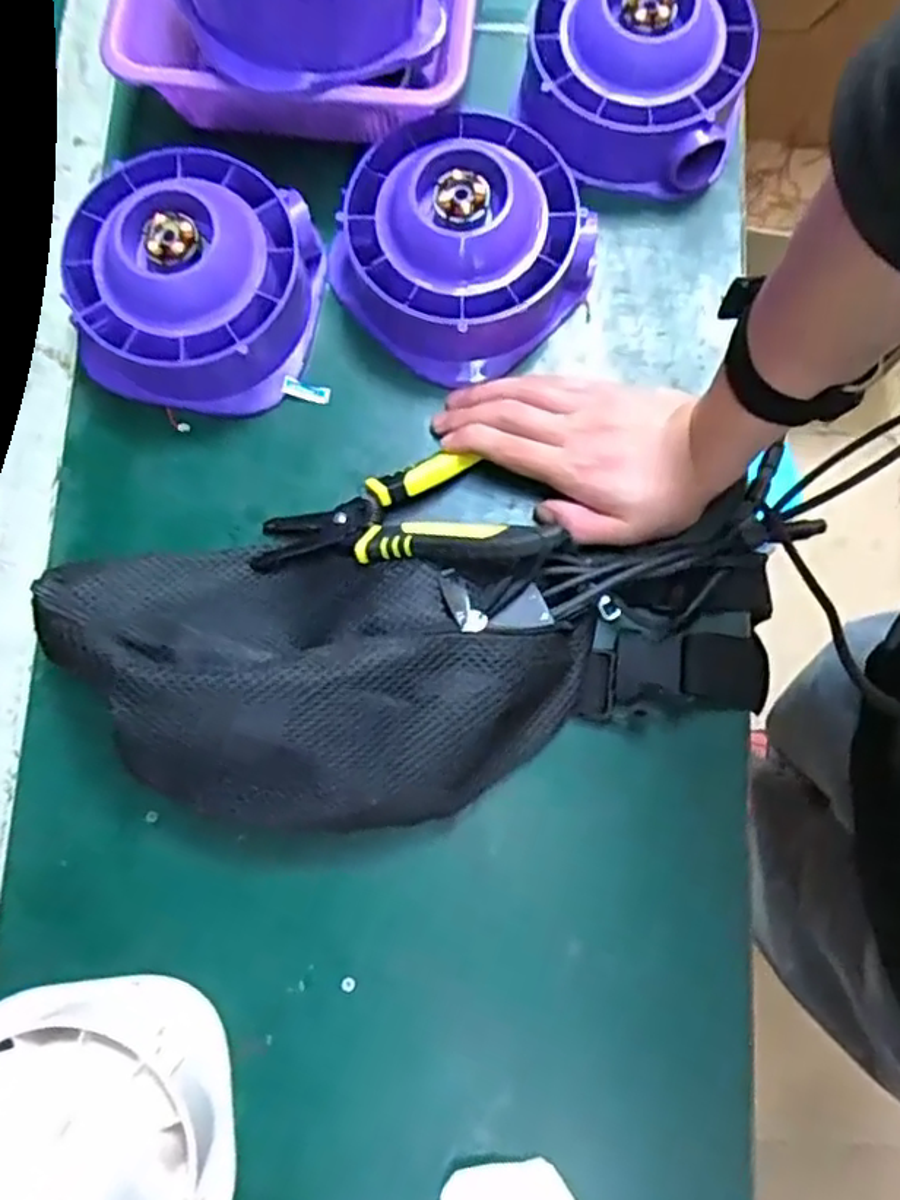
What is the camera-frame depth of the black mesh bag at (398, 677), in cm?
41.3
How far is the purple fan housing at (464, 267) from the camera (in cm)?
46.7
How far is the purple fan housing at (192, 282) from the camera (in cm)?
46.3
